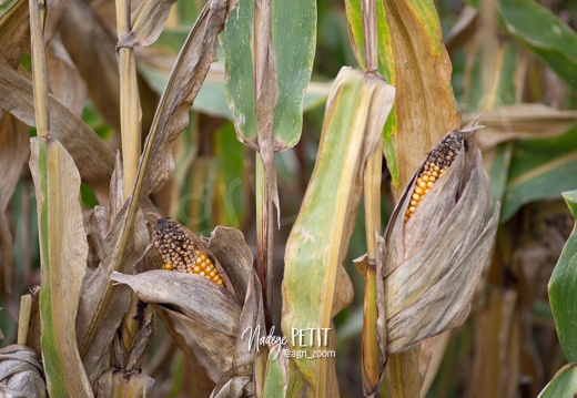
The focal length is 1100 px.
How much does the dried husk at x=437, y=252 measure along its longest side? A rough figure will do. Answer: ~22 cm
Looking at the picture, what's the actual width of the dried husk at x=437, y=252? A rough figure will do. Answer: ~9 cm
How far is the narrow green leaf blade at x=331, y=210 from where the picture was taken? A rough figure will do. Answer: ~101 cm
Judging from the image, how far is the dried husk at x=437, y=252 from the narrow green leaf blade at x=331, y=210? A rough figure will do. Answer: ~11 cm
